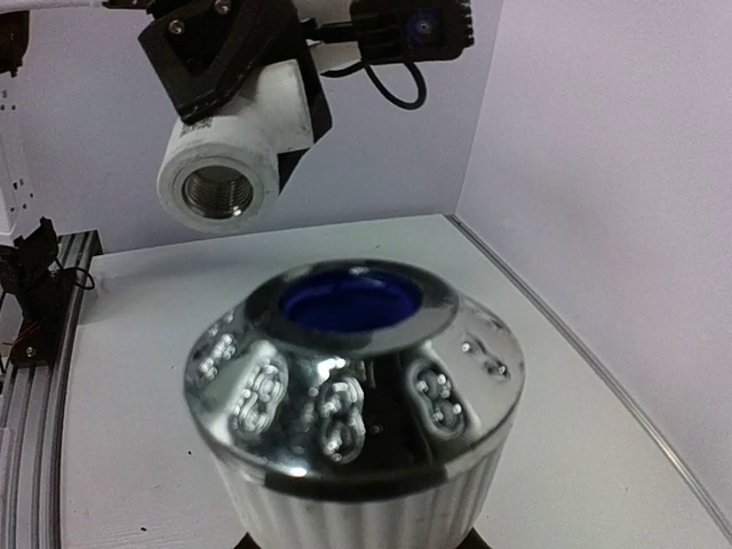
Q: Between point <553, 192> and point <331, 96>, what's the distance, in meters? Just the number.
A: 0.415
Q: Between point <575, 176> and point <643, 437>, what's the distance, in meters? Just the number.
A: 0.414
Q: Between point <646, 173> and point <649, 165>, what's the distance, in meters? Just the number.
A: 0.012
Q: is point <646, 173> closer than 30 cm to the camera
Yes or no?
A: No.
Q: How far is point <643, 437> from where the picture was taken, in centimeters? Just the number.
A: 40.9
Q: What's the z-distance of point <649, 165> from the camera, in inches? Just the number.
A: 17.1
